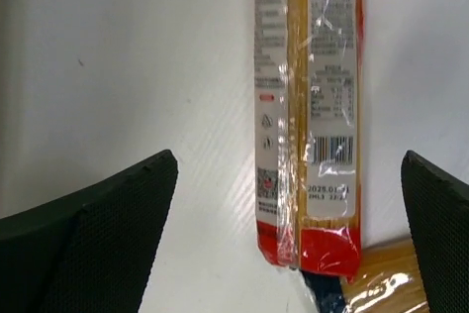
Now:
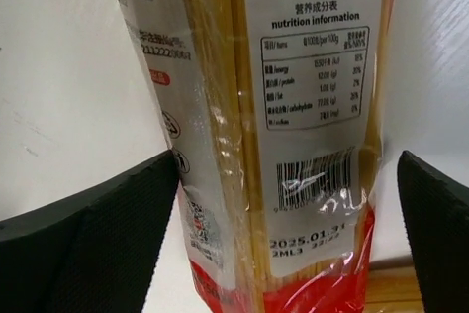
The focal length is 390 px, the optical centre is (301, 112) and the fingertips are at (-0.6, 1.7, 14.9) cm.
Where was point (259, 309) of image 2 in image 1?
[298, 243]
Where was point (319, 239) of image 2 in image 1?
[333, 192]
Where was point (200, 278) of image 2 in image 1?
[262, 233]
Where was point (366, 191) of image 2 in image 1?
[359, 166]
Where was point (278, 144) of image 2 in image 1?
[315, 126]
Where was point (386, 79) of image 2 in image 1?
[362, 104]
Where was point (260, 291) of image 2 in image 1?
[300, 228]
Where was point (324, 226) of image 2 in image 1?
[336, 182]
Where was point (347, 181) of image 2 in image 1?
[349, 155]
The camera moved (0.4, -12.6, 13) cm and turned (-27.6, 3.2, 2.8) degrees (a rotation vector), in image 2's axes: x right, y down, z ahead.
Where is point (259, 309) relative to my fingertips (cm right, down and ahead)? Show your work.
In image 1: (298, 243)
Lens distortion: small
Corrected for the turn = (298, 243) rotated by (27.6, -3.2, -2.8) degrees = (278, 51)
Shift in y = 51 − 309 = -258 px
Pixels from centre = 51 − 112 = -61 px
Depth = (focal length × move down − pixels from centre × move ahead) ÷ shift = (390 × (-12.6) − (-61) × 13) ÷ (-258) = (-4914 − (-793)) ÷ (-258) = -4121 ÷ (-258) = 16.0 cm
Right of the camera = (x − centre x) × depth ÷ focal length = (259 − 301) × 16.0 ÷ 390 = -1.7 cm
Down from the camera = (y − centre y) × depth ÷ focal length = (309 − 112) × 16.0 ÷ 390 = 8.1 cm
Offset = (right, down, depth) − fingertips = (-1.7, 8.1, 16.0) − (-0.6, 1.7, 14.9) = (-1.1, 6.4, 1.1) cm
Between the fingers? no
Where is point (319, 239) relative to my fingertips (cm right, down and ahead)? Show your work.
In image 1: (333, 192)
Lens distortion: small
Corrected for the turn = (333, 192) rotated by (27.6, -3.2, -2.8) degrees = (310, -1)
Shift in y = -1 − 239 = -240 px
Pixels from centre = -1 − 112 = -113 px
Depth = (focal length × move down − pixels from centre × move ahead) ÷ shift = (390 × (-12.6) − (-113) × 13) ÷ (-240) = (-4914 − (-1469)) ÷ (-240) = -3445 ÷ (-240) = 14.4 cm
Right of the camera = (x − centre x) × depth ÷ focal length = (319 − 301) × 14.4 ÷ 390 = 0.7 cm
Down from the camera = (y − centre y) × depth ÷ focal length = (239 − 112) × 14.4 ÷ 390 = 4.7 cm
Offset = (right, down, depth) − fingertips = (0.7, 4.7, 14.4) − (-0.6, 1.7, 14.9) = (1.3, 3.0, -0.5) cm
Between the fingers? maybe
